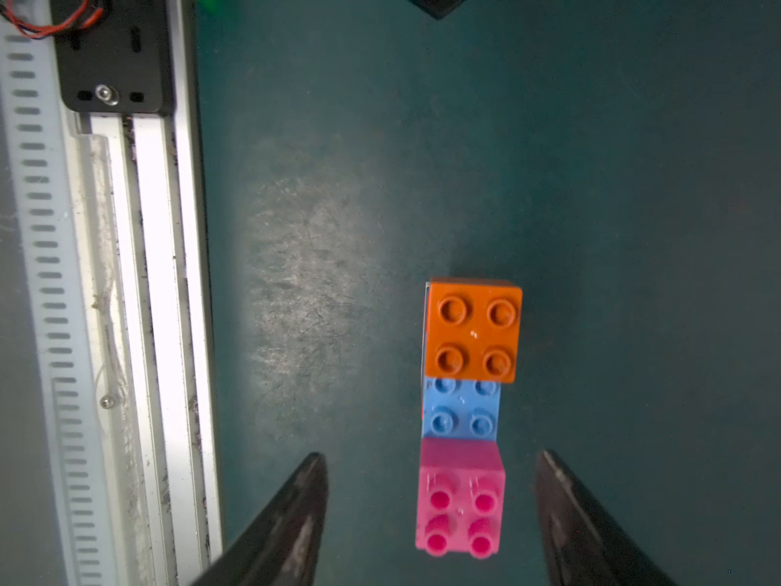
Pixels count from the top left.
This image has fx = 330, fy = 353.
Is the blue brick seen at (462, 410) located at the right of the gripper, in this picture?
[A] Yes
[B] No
A
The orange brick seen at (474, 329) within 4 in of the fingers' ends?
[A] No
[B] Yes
B
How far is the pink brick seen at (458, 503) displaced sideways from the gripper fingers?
Right 0.6 in
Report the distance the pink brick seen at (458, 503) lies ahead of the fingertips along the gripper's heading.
0.5 in
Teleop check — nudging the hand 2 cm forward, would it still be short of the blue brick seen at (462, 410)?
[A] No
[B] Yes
B
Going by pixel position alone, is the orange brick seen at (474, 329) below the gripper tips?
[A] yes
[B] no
B
